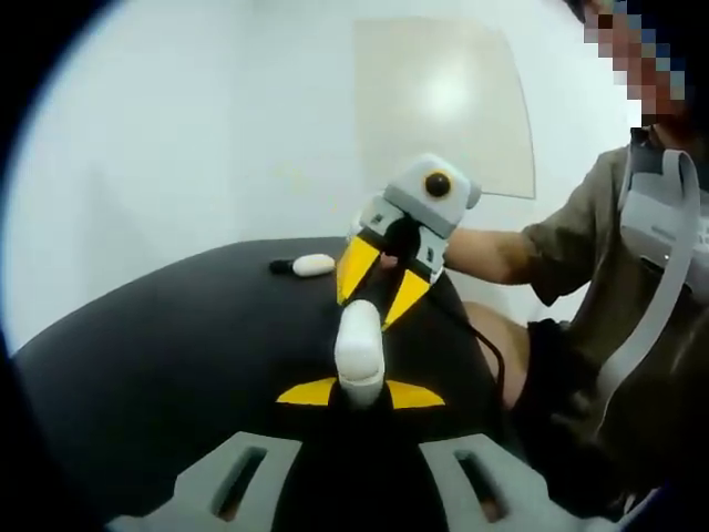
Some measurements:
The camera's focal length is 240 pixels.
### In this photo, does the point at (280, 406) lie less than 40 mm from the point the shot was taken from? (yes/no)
No

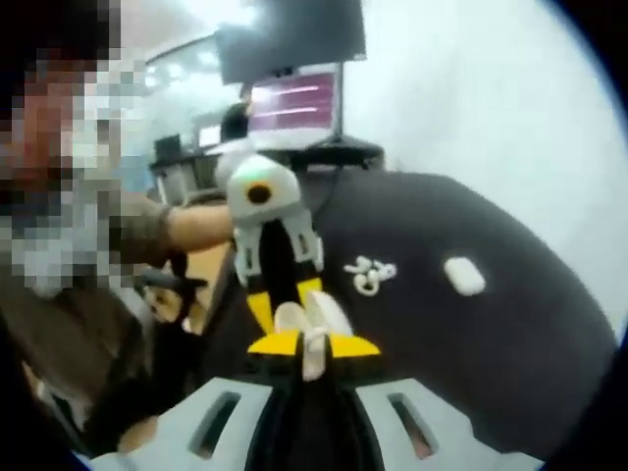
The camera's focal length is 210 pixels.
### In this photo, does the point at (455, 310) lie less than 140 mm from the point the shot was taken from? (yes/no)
No

